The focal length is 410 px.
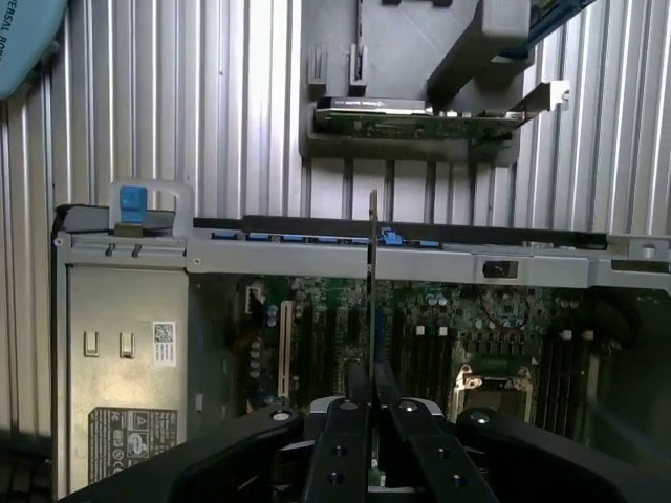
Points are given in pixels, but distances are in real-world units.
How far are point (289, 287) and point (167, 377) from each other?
0.161 meters

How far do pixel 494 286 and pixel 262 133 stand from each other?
25.8 cm

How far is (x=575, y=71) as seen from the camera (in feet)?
1.282

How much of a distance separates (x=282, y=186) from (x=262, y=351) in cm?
15.5

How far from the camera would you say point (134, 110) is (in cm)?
37.9

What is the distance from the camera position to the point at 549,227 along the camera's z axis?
15.74 inches

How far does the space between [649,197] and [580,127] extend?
0.322 feet

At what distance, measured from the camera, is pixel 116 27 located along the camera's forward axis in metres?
0.374

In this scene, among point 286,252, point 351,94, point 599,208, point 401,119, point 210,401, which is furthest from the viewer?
point 599,208

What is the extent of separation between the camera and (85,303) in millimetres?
226

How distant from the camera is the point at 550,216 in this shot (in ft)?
1.309

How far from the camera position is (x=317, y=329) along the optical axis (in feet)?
1.247

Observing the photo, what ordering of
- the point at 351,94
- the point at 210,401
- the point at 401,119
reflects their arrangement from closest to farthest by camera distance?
the point at 210,401, the point at 401,119, the point at 351,94

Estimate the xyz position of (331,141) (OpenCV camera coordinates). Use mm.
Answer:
(-3, -102, 368)

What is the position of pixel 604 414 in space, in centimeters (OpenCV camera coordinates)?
(24.7, 14.5, 37.4)

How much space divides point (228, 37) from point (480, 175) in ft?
0.884

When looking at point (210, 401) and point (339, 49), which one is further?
point (339, 49)

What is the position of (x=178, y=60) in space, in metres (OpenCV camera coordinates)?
(-0.144, -0.181, 0.377)

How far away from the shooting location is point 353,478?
76 millimetres

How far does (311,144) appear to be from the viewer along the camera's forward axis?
1.245 feet

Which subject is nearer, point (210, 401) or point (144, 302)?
point (144, 302)

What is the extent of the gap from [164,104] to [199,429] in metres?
0.286
